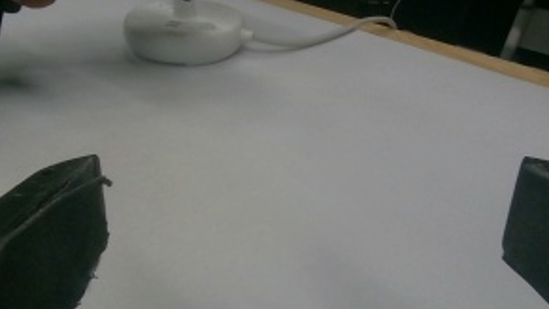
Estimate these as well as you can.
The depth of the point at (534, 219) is 78 millimetres.
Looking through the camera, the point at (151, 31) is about 362 millimetres away.
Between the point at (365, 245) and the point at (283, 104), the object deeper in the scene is the point at (283, 104).
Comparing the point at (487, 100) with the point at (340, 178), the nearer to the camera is the point at (340, 178).
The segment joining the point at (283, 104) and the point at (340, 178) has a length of 95 millimetres.
